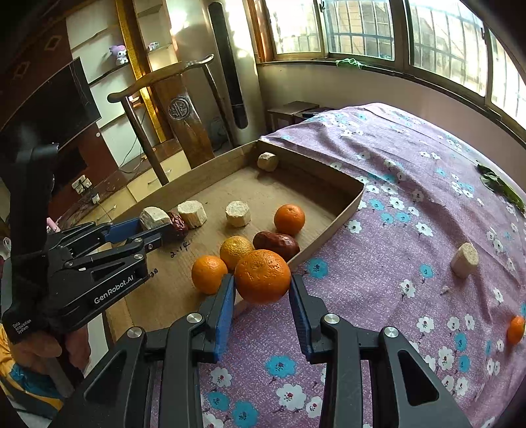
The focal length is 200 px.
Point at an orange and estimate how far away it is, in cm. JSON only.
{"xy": [262, 275], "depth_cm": 10.8}
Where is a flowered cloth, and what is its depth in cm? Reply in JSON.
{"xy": [382, 271], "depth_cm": 18.1}
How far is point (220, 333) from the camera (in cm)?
7.2
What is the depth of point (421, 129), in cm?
38.8
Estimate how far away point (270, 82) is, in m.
1.60
